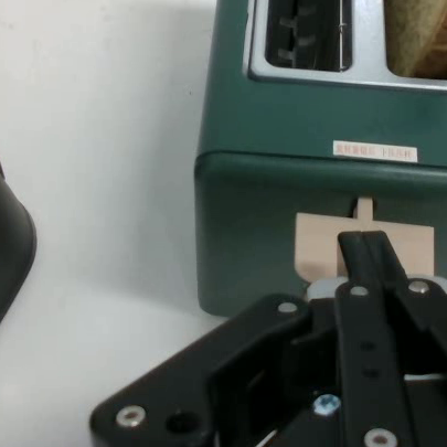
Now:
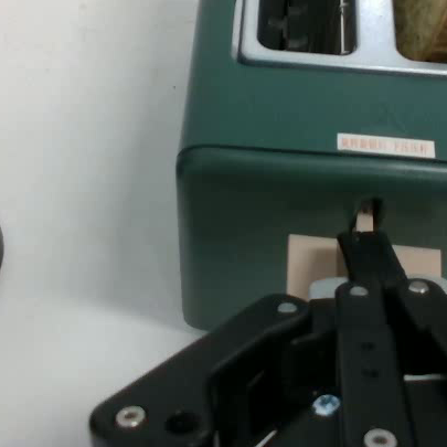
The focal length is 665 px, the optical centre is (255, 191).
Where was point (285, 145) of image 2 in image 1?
[288, 151]
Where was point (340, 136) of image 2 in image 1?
[335, 143]
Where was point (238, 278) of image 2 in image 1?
[249, 268]
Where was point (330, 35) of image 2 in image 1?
[331, 49]
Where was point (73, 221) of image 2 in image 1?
[99, 217]
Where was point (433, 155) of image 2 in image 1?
[416, 159]
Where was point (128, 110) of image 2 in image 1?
[148, 115]
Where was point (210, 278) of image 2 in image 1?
[223, 268]
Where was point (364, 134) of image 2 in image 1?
[356, 141]
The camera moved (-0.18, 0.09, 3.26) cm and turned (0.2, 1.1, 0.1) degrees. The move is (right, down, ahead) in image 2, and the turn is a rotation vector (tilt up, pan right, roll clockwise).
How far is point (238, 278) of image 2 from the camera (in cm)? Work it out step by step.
Same point in image 1: (249, 268)
Lens distortion: small
Without the rotation = (249, 268) rotated by (-0.2, -1.1, -0.1) degrees = (236, 270)
Parallax in y = 270 − 278 = -8 px, too small to triangulate
Depth ≈ 26.6 cm
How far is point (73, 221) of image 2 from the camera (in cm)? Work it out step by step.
Same point in image 1: (99, 217)
Lens distortion: small
Without the rotation = (99, 217) rotated by (-0.2, -1.1, -0.1) degrees = (85, 220)
Parallax in x = 85 − 73 = 12 px
Pixels from centre = 85 − 255 = -170 px
Depth = (focal length × move right − pixels from centre × move ahead) / parallax = (665 × (-0.18) − (-170) × 3.26) / 12 = (-119.7 − (-554.2)) / 12 = 434.5 / 12 = 36.2 cm
